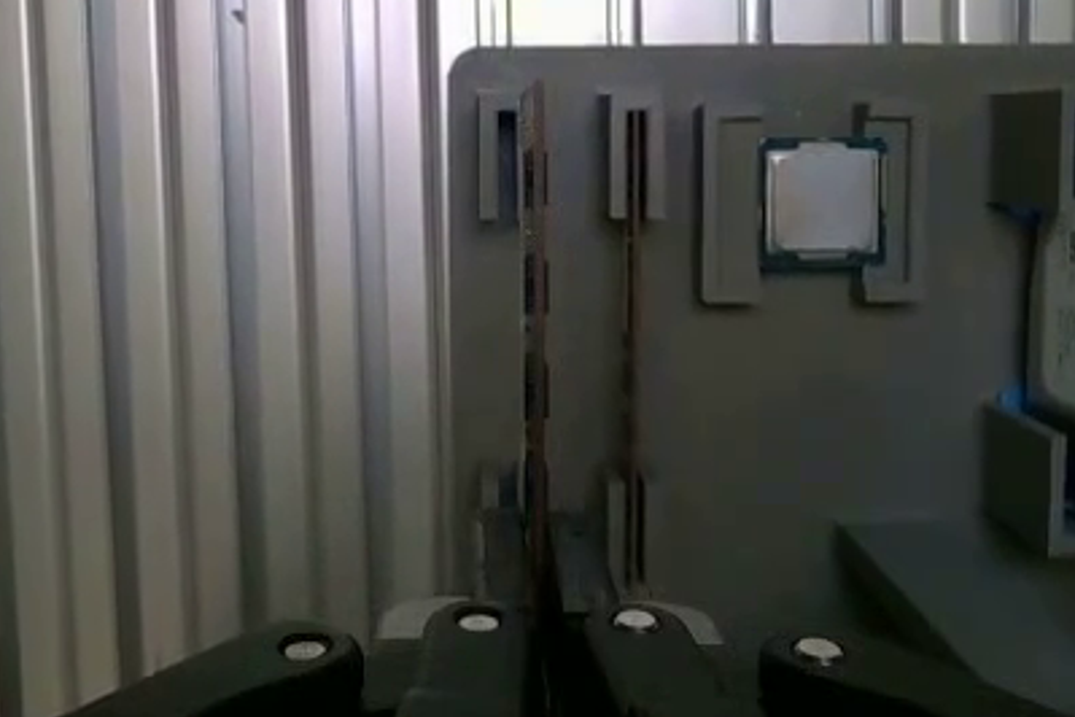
In reality, the small square silver CPU chip is 3 cm wide.
The distance between the lens and the small square silver CPU chip is 30 cm.
The camera's distance to the grey plastic holder tray comes out to 32 cm.
